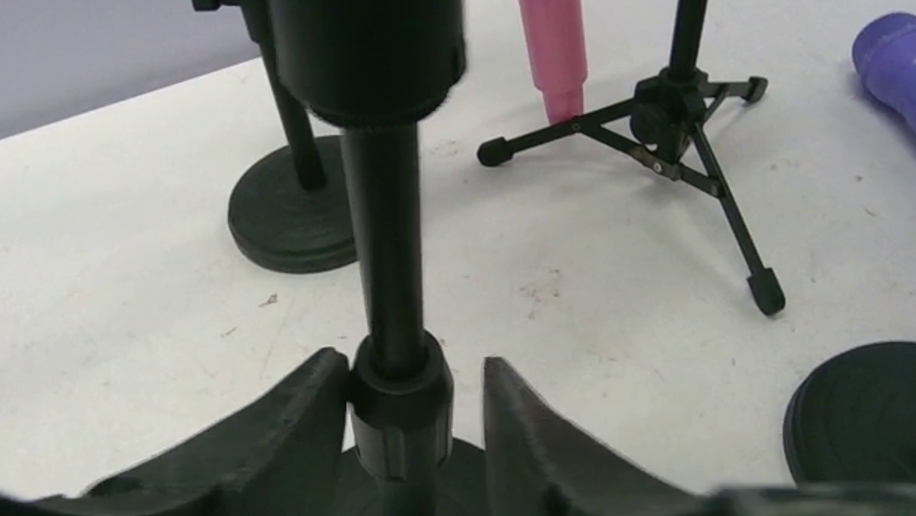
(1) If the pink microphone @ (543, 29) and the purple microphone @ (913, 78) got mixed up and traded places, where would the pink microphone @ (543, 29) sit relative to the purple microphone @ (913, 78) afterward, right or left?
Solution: right
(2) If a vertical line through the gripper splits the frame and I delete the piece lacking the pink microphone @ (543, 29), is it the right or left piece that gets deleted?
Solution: left
